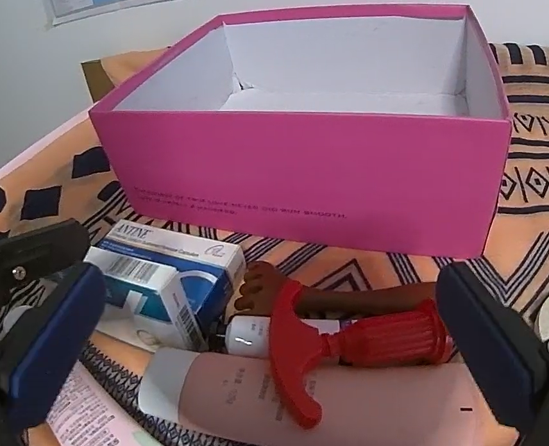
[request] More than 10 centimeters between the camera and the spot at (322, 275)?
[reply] yep
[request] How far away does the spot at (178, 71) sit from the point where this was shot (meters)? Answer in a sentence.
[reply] Looking through the camera, the spot at (178, 71) is about 0.368 meters away.
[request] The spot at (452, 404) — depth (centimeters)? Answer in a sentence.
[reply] The spot at (452, 404) appears at a camera distance of 16.5 centimeters.
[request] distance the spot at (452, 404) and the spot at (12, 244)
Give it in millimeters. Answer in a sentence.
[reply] A string stretched from the spot at (452, 404) to the spot at (12, 244) would measure 201 millimeters.
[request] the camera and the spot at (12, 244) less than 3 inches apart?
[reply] nope
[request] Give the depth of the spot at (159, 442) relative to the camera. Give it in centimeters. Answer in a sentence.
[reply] The camera sees the spot at (159, 442) at a depth of 17.5 centimeters.
